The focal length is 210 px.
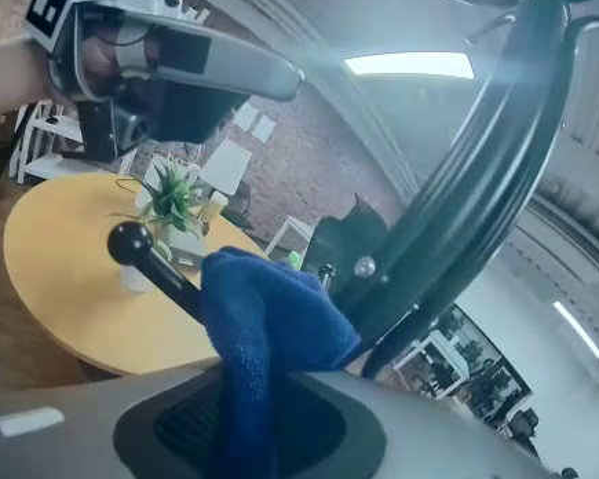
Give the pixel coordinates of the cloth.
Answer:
(259, 320)

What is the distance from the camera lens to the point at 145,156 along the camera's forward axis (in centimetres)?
192.7

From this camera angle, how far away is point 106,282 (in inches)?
12.63

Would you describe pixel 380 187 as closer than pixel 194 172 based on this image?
No

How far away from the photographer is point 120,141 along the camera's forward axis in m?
0.11

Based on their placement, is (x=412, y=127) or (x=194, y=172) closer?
(x=194, y=172)

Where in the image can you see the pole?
(460, 209)

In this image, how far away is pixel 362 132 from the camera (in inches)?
132.09

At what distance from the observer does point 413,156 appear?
3.69 meters

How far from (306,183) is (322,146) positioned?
25.63 inches

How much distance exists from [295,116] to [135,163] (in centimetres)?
216.6

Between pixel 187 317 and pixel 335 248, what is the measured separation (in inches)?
25.91

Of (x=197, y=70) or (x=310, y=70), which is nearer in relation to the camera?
(x=197, y=70)

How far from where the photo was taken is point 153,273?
3.53 inches

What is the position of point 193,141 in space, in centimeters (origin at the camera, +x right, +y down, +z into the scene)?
(-8.7, -8.6, 15.4)

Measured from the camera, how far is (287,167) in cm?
311.0

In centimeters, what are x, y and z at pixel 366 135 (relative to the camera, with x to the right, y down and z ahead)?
(118.9, -176.1, 341.8)

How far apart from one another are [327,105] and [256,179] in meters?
1.52

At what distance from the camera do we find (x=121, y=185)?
68.8 centimetres
